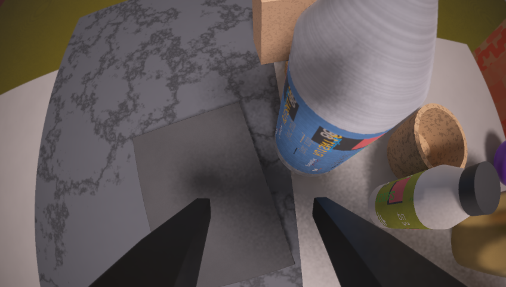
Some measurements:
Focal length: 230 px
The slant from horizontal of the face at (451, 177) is 70 degrees.
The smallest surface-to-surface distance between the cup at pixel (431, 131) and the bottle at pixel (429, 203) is 0.6 cm.
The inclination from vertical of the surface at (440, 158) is 4 degrees.
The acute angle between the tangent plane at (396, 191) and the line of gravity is 0 degrees.
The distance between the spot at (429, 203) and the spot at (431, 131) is 13.1 cm.
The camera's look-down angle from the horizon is 73 degrees.
